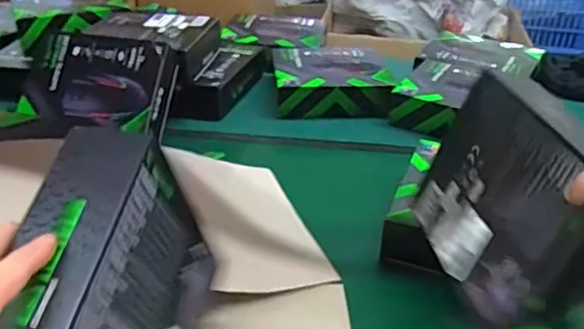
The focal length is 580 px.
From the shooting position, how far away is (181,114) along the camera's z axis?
2.739 ft

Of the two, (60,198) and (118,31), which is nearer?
(60,198)

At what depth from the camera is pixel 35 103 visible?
764 millimetres

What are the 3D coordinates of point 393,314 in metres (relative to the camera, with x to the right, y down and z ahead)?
(0.106, 0.156, 0.604)

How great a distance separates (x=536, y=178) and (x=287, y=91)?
485mm

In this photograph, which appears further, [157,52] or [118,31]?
[118,31]

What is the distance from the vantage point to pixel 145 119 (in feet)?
2.39

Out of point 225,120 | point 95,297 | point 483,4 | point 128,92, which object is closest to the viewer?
point 95,297

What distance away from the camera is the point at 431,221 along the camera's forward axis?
532 millimetres

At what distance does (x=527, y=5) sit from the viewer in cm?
166.7

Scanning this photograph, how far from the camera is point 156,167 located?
1.093ft

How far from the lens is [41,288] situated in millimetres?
275

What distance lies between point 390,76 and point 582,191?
0.54 meters

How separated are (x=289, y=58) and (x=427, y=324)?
1.649ft

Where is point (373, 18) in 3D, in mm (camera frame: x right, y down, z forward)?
(233, -415, 1651)

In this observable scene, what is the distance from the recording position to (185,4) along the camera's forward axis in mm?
1661

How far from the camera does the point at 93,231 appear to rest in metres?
0.29

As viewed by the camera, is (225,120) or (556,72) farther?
(556,72)

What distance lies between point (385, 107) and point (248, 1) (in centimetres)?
98.6

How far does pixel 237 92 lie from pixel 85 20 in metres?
0.27

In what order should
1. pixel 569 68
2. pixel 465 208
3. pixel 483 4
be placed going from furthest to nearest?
pixel 483 4 > pixel 569 68 > pixel 465 208

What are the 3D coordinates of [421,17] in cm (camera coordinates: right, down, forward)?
(36.7, -41.7, 164.4)

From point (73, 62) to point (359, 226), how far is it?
18.78 inches
